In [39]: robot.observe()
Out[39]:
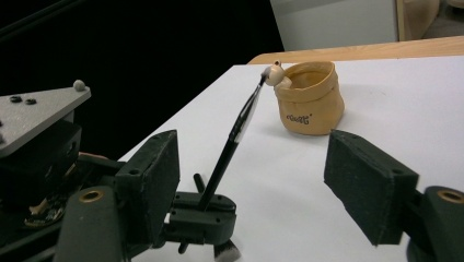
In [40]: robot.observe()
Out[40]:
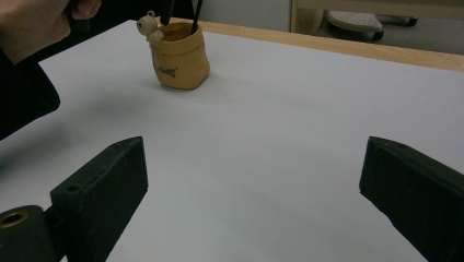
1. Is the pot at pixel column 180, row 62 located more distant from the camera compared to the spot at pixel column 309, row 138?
Yes
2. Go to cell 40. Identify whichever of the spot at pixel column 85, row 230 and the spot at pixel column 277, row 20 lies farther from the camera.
I think the spot at pixel column 277, row 20.
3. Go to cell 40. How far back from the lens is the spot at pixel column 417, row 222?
7.0 cm from the camera.
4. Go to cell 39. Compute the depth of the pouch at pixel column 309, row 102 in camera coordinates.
About 28.2 cm from the camera.
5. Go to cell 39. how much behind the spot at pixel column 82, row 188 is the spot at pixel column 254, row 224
Estimated 11.1 cm.
